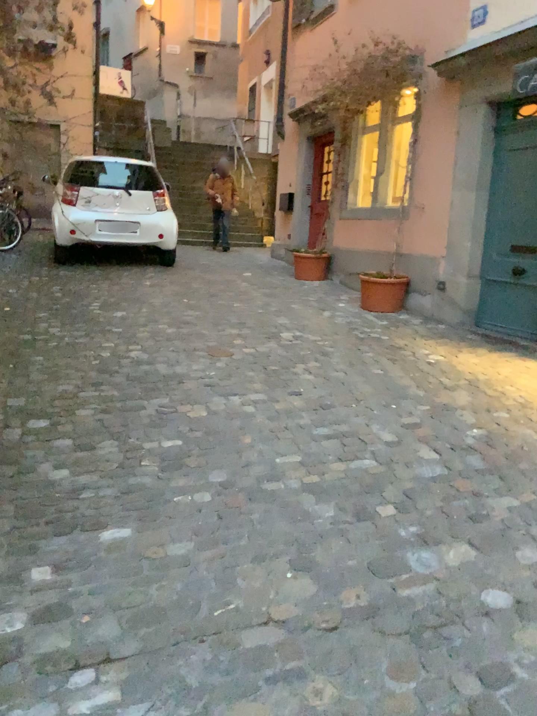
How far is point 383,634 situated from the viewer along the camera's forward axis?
1.71 meters

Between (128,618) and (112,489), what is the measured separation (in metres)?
0.80

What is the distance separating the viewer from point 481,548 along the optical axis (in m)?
2.16

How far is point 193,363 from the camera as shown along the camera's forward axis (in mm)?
4121

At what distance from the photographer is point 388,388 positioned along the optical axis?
3799 millimetres

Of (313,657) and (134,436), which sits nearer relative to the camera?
(313,657)

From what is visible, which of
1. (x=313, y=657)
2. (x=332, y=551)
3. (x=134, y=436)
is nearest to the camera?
(x=313, y=657)

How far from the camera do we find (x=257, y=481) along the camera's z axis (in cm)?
259

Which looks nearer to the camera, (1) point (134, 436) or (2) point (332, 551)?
(2) point (332, 551)

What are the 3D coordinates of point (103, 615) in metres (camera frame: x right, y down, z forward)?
(-0.48, 0.78, 1.75)

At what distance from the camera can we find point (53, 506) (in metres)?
2.34

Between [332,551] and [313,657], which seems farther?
[332,551]

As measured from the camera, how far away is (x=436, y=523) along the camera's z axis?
231 cm

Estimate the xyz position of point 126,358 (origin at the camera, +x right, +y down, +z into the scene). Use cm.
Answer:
(-100, 6, 416)

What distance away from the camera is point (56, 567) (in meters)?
1.97

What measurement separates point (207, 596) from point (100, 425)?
1451 millimetres

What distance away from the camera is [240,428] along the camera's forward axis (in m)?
3.13

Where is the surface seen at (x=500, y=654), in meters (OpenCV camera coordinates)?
(0.65, 0.85, 1.66)

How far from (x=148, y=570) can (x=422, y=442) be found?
1.63 metres

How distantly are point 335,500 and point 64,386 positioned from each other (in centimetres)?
194

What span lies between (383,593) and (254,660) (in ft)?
1.66

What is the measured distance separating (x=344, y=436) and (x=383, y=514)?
2.48 feet

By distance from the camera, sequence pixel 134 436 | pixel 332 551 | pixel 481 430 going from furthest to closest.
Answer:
pixel 481 430, pixel 134 436, pixel 332 551
